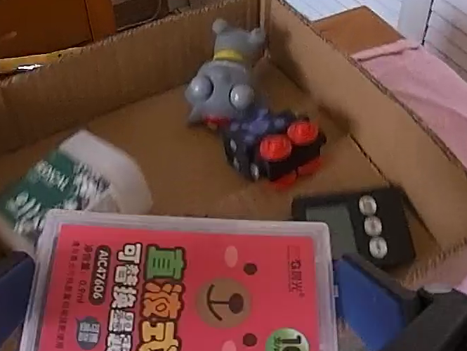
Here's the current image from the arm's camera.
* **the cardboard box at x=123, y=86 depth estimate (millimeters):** 388
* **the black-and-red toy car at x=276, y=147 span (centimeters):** 6
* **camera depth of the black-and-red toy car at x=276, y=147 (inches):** 12
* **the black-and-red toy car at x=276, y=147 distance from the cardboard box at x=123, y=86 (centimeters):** 13
